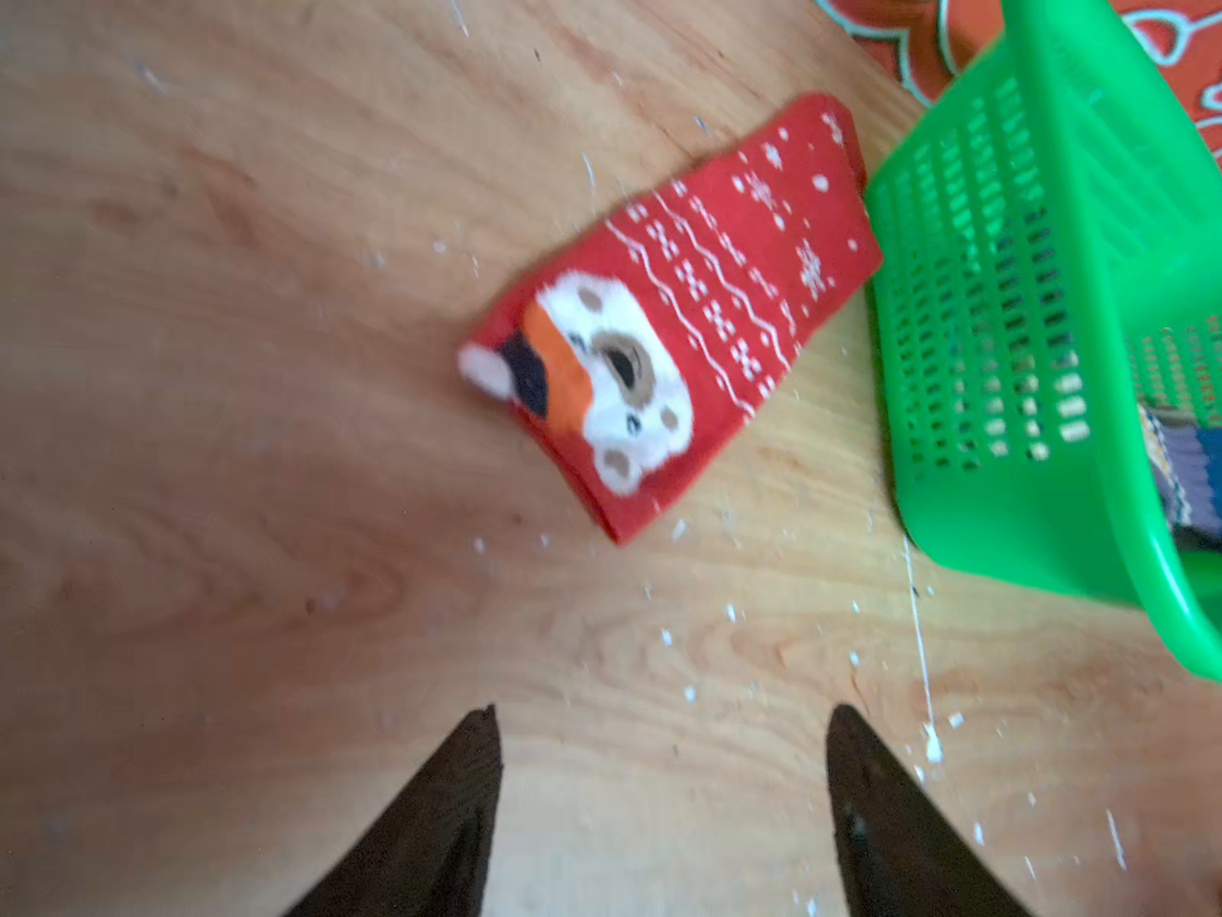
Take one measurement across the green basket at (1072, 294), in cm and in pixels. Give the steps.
Actual size ~ 20.5 cm
Edge pixels: (974, 62), (1170, 649)
Size in the image = sqrt((1170 - 974)**2 + (649 - 62)**2) = 619 px
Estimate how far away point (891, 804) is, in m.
0.071
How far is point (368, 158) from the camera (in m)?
0.140
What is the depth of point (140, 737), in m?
0.095
